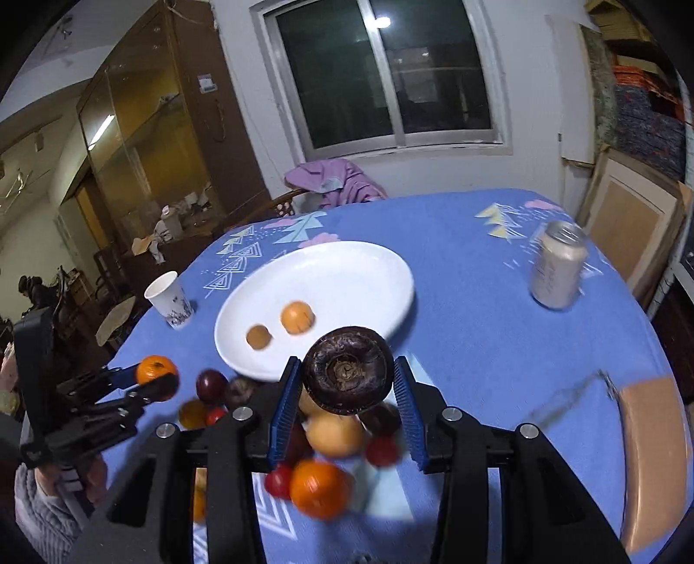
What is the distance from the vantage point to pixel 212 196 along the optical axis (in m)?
1.16

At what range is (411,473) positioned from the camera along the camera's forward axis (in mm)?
172

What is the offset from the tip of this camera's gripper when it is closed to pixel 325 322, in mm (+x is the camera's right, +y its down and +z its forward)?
(-30, -4, 194)

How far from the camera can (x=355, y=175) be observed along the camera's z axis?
1.06 metres

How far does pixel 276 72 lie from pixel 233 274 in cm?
134.2

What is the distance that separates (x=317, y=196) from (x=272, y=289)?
116.1cm

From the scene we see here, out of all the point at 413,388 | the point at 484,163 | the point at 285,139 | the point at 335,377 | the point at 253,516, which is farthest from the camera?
the point at 285,139

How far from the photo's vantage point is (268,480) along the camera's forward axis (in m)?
0.17

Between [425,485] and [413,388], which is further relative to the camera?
[425,485]

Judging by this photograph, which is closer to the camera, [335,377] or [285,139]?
[335,377]

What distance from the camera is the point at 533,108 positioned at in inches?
32.12

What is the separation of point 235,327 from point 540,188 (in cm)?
150.9

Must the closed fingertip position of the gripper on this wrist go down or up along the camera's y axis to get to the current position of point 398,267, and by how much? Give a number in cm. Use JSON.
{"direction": "up", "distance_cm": 7.3}

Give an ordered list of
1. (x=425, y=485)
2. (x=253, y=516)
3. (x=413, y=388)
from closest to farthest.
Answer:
(x=253, y=516) → (x=413, y=388) → (x=425, y=485)

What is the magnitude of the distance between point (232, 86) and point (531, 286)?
165.8 centimetres

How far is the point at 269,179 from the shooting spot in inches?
57.12

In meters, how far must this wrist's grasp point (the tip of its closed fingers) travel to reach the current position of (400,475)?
0.12

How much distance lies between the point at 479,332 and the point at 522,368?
0.212 feet

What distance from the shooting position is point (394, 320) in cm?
25.9

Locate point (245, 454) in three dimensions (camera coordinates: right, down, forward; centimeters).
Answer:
(-2.9, 4.5, 6.2)

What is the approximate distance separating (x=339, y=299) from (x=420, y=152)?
46.36 inches

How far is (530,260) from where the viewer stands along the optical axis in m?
0.33

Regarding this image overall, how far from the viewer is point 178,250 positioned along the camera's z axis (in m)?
1.19

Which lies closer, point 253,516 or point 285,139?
point 253,516

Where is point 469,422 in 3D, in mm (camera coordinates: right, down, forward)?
(37, 39, 70)

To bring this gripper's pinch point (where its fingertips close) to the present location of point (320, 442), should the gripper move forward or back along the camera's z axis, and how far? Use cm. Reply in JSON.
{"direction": "forward", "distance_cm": 5.1}

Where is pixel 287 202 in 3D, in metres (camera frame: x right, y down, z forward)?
(-0.298, -0.453, 1.222)
